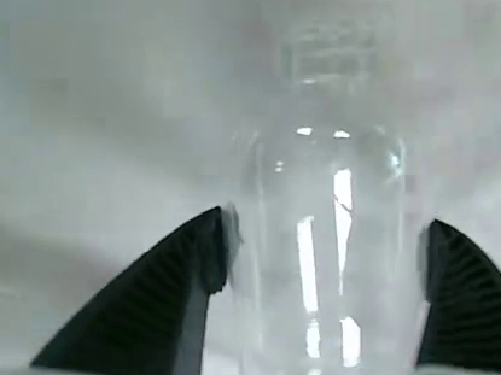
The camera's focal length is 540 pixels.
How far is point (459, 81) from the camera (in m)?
0.121
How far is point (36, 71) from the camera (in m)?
0.120
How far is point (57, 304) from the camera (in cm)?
14.6
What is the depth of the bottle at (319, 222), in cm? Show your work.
Real span: about 4.3 cm
Edges: (240, 222), (413, 222)
Span in the image = 413 - 240 = 173 px
Depth = focal length * real span / span in the image = 540 * 4.3 / 173 = 13.4 cm
